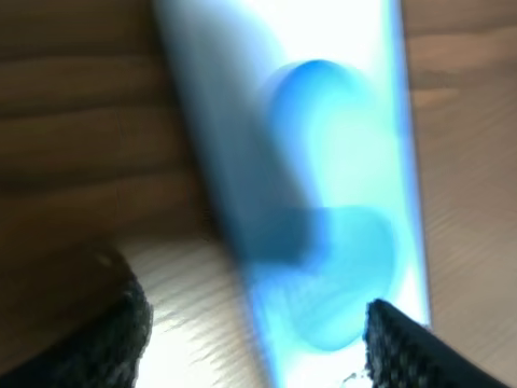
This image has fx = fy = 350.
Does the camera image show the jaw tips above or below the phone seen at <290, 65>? below
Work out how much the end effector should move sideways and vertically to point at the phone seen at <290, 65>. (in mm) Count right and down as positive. (+11, -61)
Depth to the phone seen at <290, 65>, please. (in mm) 104
